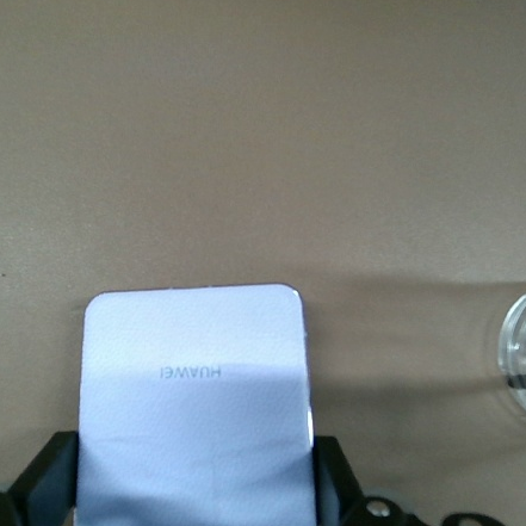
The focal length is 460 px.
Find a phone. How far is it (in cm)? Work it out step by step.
Position in the image: (195, 478)
Edges: (78, 429), (312, 423)
Size in pixels = √((312 - 78)² + (429 - 423)²) = 234 px
Real size ≈ 7.3 cm
Depth = focal length × real size / size in pixels = 460 × 7.3 / 234 = 14.4 cm
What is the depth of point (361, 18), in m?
0.199
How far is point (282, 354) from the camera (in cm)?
14.9
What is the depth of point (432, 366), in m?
0.185
